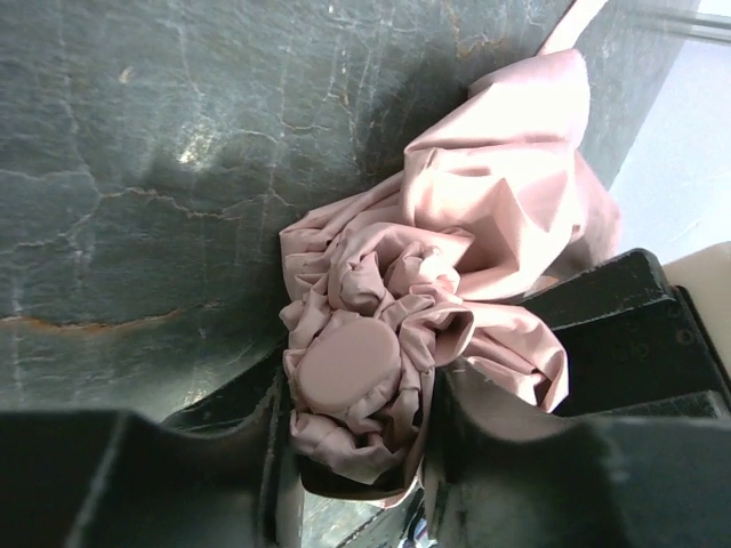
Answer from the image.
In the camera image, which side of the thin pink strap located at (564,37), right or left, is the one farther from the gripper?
right
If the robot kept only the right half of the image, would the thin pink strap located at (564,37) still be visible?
yes
